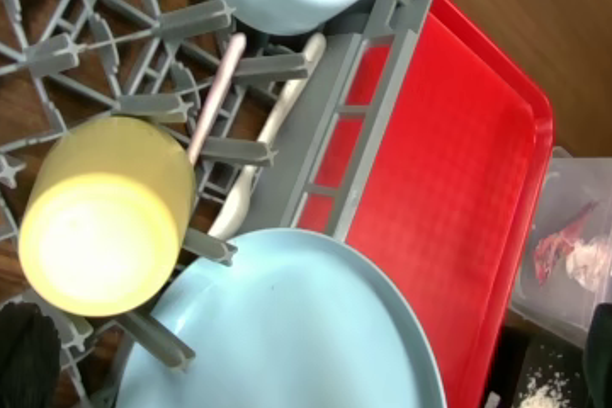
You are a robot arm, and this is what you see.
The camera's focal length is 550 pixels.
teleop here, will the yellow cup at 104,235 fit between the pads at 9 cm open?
Yes.

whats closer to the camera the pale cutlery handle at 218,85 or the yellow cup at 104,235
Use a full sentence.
Comparing how far the pale cutlery handle at 218,85 and the yellow cup at 104,235 are from the camera, the nearer is the yellow cup.

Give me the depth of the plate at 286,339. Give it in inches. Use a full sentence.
The plate at 286,339 lies at roughly 11.2 in from the camera.

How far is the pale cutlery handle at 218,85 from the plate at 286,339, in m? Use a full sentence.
The direct distance between the pale cutlery handle at 218,85 and the plate at 286,339 works out to 0.144 m.

